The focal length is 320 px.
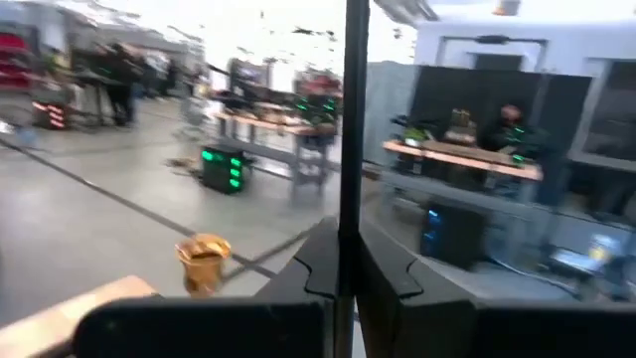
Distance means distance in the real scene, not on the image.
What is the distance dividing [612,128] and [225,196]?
132.56 inches

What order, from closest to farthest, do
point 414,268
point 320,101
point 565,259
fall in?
point 414,268 < point 565,259 < point 320,101

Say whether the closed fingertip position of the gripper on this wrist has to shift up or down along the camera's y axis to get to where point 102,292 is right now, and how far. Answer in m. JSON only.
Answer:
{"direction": "down", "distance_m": 0.209}

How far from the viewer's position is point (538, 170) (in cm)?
246.0

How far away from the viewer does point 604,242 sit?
2620 mm

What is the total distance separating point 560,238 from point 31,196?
4.832 m

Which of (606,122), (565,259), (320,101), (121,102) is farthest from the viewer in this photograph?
(121,102)

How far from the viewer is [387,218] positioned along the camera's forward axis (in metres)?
3.357

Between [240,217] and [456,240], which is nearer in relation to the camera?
[456,240]

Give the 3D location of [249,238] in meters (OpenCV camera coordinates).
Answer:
(-0.549, 0.509, 2.665)

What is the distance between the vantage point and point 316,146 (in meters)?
3.673

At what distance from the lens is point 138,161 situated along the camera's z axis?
4232 mm

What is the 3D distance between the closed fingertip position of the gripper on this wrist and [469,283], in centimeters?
260.2

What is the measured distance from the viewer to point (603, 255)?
99.58 inches

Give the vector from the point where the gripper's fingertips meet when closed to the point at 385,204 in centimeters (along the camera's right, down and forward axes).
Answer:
(68.2, 26.2, 314.6)

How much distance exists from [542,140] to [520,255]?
3.332 ft

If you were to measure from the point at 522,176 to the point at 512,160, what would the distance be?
0.273m

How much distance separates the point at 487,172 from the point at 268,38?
340.9cm

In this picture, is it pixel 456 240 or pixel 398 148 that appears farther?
pixel 398 148

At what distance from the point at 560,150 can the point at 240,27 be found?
4.148 m

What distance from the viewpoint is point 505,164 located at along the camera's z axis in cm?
254.4

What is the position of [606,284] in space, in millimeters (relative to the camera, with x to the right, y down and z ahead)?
(1682, 629, 1852)

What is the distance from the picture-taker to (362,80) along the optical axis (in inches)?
3.42

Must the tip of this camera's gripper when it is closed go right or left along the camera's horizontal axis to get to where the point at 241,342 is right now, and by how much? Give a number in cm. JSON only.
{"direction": "left", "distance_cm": 1.8}

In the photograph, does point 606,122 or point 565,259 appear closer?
point 606,122

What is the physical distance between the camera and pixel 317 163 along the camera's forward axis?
3857 millimetres

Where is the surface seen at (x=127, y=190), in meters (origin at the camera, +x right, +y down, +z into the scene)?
(-1.948, 0.144, 3.308)
